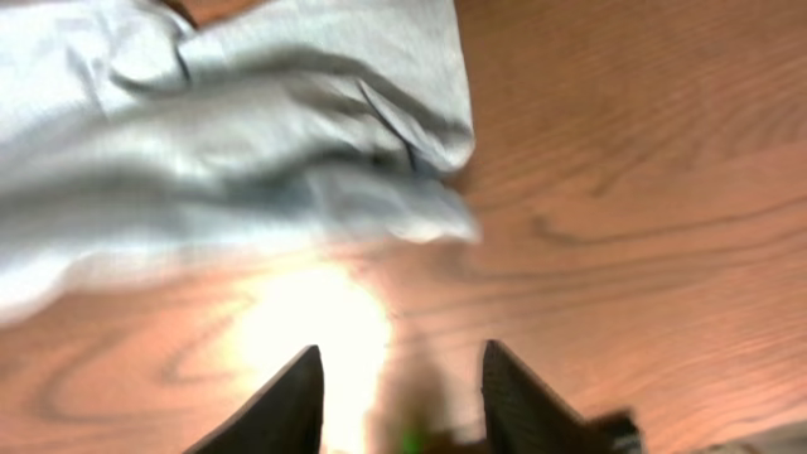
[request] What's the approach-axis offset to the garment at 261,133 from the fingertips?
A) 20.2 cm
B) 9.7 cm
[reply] A
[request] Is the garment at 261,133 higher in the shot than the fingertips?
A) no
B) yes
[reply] B
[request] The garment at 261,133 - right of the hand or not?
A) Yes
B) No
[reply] B
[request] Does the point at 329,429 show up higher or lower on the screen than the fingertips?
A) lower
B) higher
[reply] A
